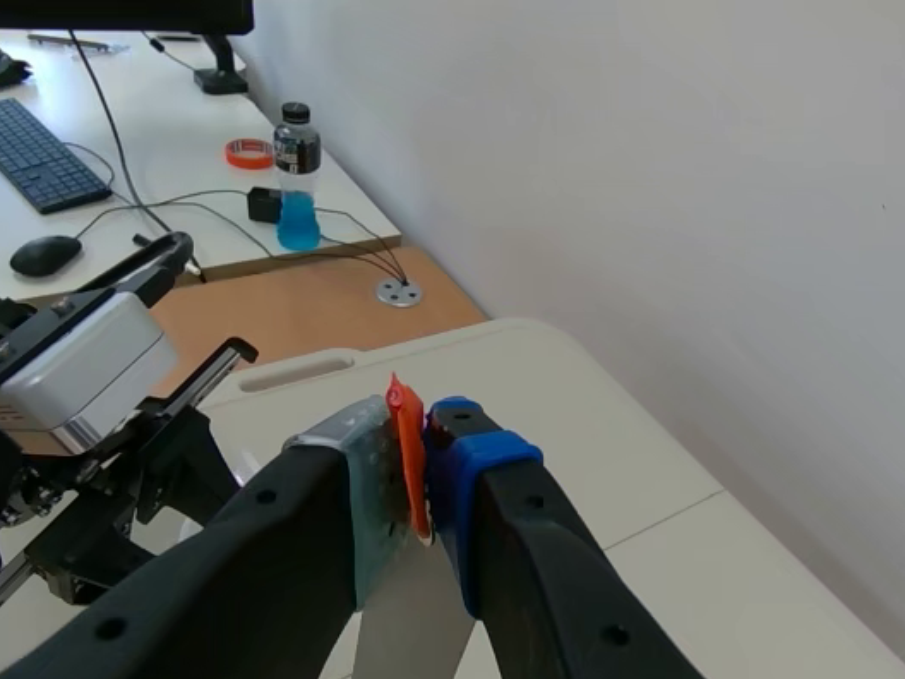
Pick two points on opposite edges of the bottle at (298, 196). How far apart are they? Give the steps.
True size ≈ 22.4 cm
Opposite edges: (298, 103), (298, 249)
Size in the image = 249 − 103 = 146 px
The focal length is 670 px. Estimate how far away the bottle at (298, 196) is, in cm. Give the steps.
Distance from the camera = focal length × true size / size in the image = 670 × 22.4 / 146 = 102.8 cm
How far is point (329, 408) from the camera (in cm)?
56.9
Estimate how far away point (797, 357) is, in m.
0.63
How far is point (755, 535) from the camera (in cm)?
54.4
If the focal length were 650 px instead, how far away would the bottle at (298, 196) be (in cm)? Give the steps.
Distance from the camera = focal length × true size / size in the image = 650 × 22.4 / 146 = 99.7 cm
